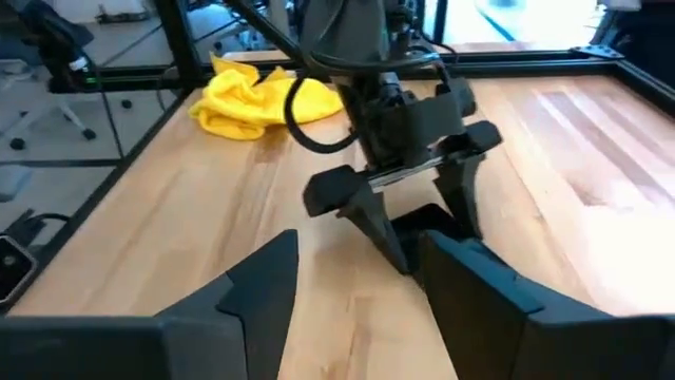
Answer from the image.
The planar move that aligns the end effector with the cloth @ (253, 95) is 13.0cm left and 0.8cm up.
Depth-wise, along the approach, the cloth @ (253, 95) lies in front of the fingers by 42.2cm.
